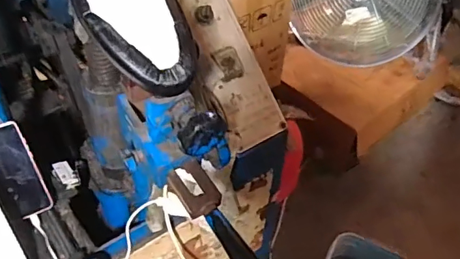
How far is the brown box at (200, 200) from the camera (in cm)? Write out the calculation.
Endpoints: (180, 165), (212, 210)
True size ≈ 6.5 cm
Size in the image = sqrt((212 - 180)^2 + (210 - 165)^2) = 55 px
Focal length ≈ 490 px
Distance = focal length * true size / size in the image = 490 * 6.5 / 55 = 57.9 cm
